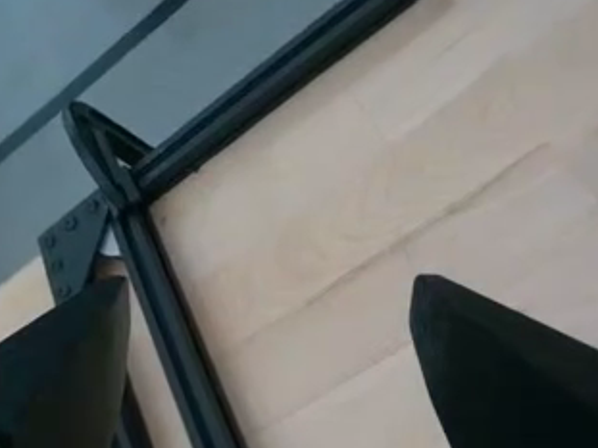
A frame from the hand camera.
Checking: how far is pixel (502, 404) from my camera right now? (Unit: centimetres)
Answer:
8.3 centimetres
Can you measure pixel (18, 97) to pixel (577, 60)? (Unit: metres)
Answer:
1.885 metres
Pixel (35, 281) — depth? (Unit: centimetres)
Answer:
42.4 centimetres
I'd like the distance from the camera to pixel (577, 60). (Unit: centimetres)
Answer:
31.6 centimetres
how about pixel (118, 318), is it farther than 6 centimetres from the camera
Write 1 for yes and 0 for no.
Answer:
1
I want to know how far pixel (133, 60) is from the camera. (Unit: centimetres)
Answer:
167.6 centimetres
